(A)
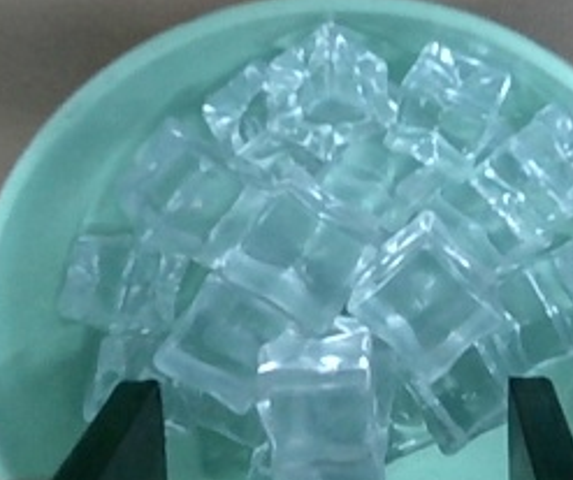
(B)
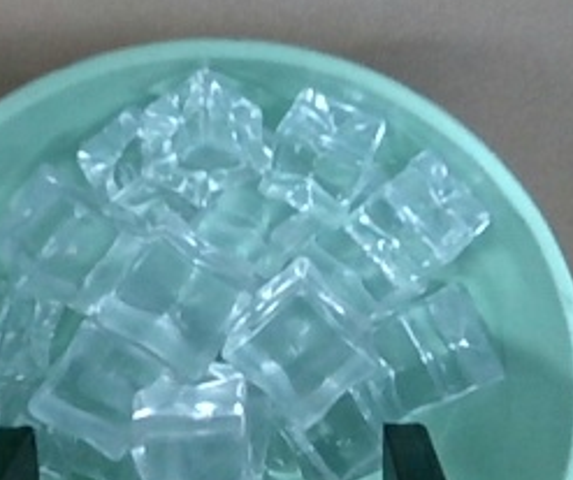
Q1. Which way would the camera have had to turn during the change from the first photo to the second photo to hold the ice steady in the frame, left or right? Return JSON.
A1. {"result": "left"}

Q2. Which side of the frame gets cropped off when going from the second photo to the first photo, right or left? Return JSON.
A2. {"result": "right"}

